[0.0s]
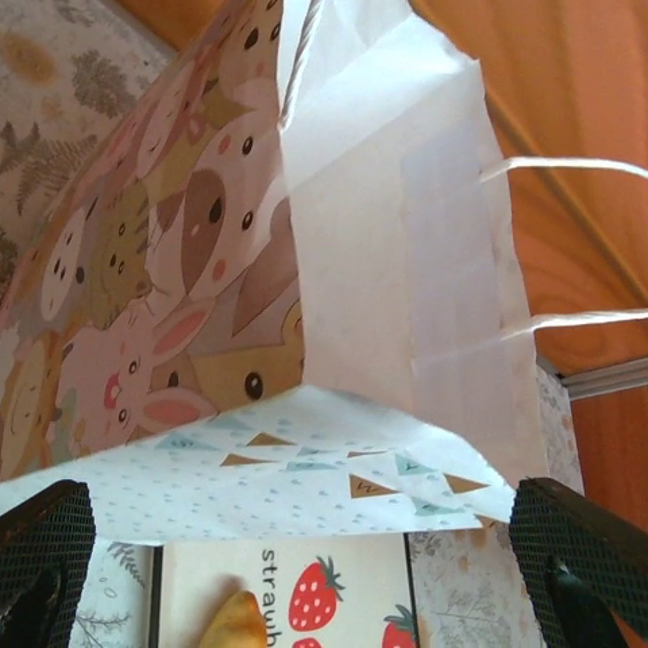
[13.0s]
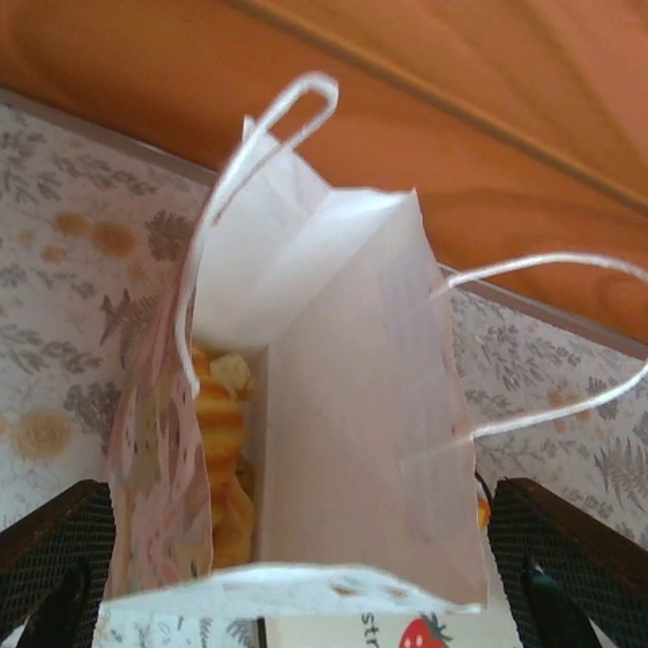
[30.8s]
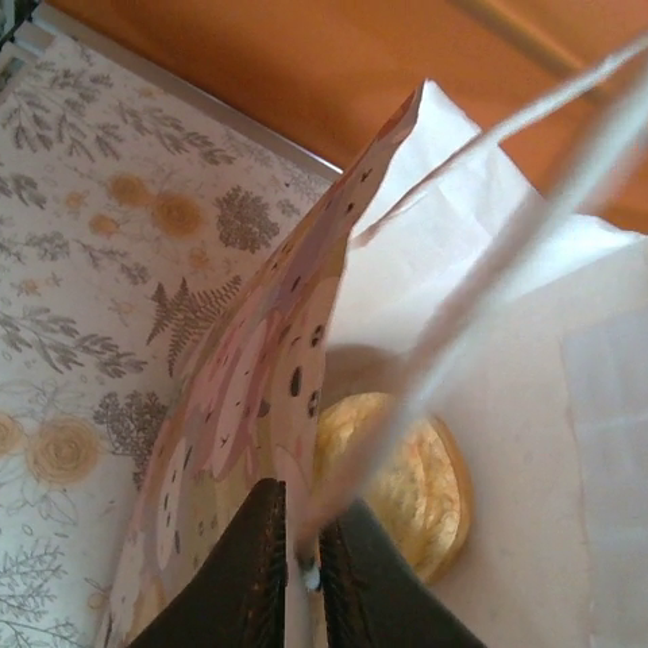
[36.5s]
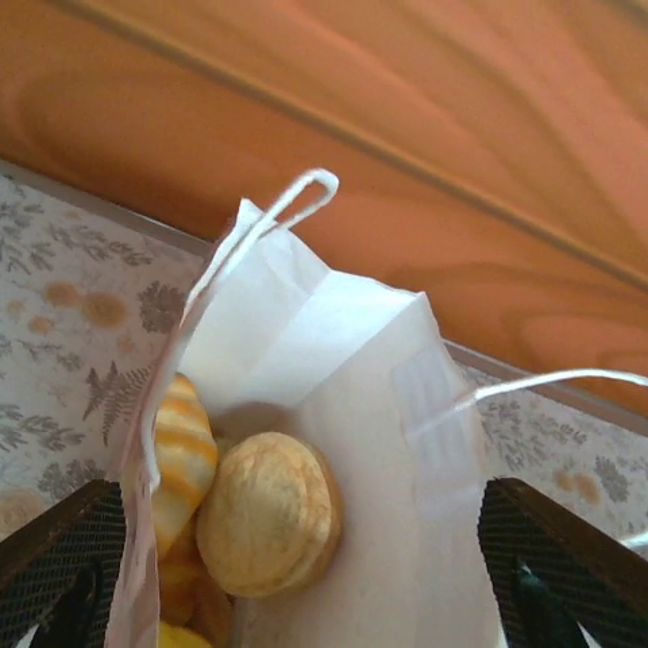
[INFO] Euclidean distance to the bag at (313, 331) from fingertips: 210 millimetres
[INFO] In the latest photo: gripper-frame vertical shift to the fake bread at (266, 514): down by 155 millimetres
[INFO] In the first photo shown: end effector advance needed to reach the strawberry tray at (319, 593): 208 millimetres
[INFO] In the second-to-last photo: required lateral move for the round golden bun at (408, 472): right
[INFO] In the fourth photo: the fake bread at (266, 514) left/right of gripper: left
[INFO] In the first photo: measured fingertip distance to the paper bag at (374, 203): 199 millimetres
